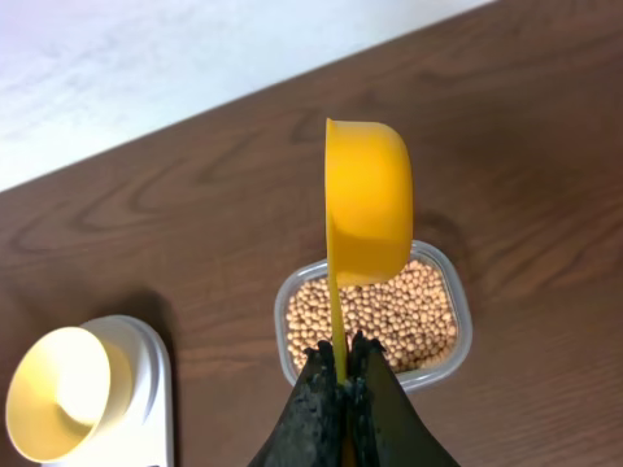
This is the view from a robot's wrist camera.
Input: I'm checking: the surface at 48,319 further than 0.2 m from the camera?
Output: yep
Input: closer one? the surface at 72,187 / the surface at 488,138
Output: the surface at 488,138
Input: What's the depth to the surface at 147,173?
Output: 0.587 m
Input: The surface at 149,335 is it farther from camera than the surface at 85,110?
Output: nope
Input: At what distance from the camera does the surface at 465,248 appear?
Output: 0.412 m
Input: If I drew a straight line from the surface at 72,187 to the surface at 149,335, how long would it be?
Output: 0.293 m
